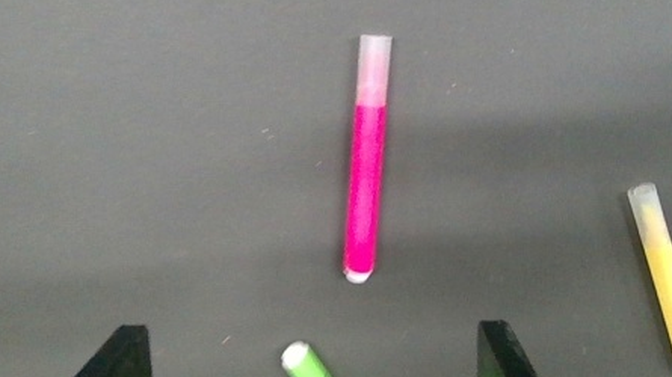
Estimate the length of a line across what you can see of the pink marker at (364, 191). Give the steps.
Actual size ≈ 13.3 cm
Edges: (357, 283), (376, 36)
Apparent size = √((376 - 357)² + (283 - 36)²) = 248 px
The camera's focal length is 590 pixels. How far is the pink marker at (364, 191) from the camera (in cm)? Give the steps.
Depth = focal length × actual size / apparent size = 590 × 13.3 / 248 = 31.6 cm
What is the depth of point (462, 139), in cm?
31.6
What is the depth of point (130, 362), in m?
0.139
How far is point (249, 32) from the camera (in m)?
0.293
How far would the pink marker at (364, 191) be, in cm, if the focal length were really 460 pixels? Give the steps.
Depth = focal length × actual size / apparent size = 460 × 13.3 / 248 = 24.7 cm
